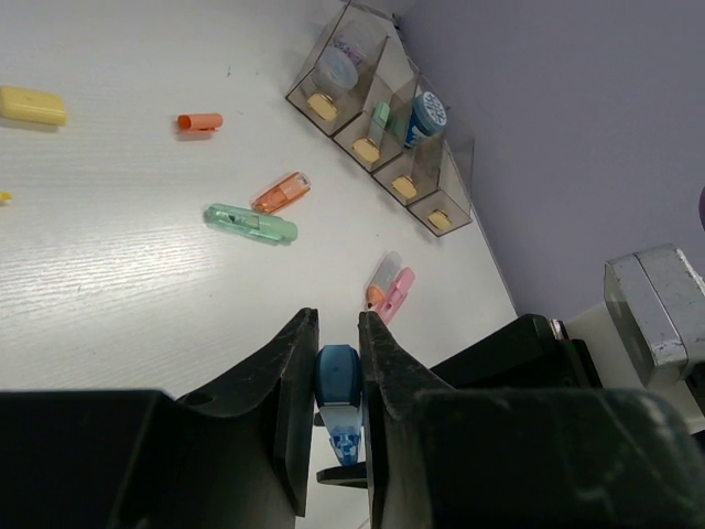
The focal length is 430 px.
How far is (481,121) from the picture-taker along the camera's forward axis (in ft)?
2.72

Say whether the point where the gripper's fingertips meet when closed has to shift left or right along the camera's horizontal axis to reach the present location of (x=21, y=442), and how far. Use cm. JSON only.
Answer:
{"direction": "left", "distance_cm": 2.0}

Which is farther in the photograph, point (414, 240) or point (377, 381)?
point (414, 240)

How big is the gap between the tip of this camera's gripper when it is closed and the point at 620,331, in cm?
10.8

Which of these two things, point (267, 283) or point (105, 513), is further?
point (267, 283)

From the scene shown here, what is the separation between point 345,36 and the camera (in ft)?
1.97

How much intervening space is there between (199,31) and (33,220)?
11.67 inches

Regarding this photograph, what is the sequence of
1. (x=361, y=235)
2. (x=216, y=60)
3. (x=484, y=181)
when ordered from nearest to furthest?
(x=216, y=60), (x=361, y=235), (x=484, y=181)

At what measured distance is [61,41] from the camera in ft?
1.20

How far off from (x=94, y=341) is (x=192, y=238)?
0.399 feet

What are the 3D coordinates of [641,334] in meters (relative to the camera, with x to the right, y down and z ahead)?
(0.093, 0.021, 0.139)

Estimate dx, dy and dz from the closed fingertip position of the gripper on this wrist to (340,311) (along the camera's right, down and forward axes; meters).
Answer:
(-0.011, 0.030, 0.341)

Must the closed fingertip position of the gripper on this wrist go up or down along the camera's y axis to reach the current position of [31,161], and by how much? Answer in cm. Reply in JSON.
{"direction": "up", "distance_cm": 9.8}

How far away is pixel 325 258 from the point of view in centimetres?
50.1

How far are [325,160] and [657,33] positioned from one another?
53.2cm

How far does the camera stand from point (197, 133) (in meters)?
0.43

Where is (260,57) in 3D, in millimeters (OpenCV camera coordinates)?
(-119, -267, 537)

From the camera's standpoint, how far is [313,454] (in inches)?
3.49

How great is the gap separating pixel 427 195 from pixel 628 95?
366 millimetres

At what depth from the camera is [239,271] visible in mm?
415

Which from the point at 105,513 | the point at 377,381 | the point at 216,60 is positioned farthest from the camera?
the point at 216,60

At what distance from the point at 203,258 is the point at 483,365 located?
0.28 meters

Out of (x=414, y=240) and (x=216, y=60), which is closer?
(x=216, y=60)

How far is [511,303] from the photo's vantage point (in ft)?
2.61

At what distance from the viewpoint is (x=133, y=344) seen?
1.076 ft

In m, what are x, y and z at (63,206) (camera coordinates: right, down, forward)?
(-0.222, -0.049, 0.325)

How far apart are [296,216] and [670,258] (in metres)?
0.39
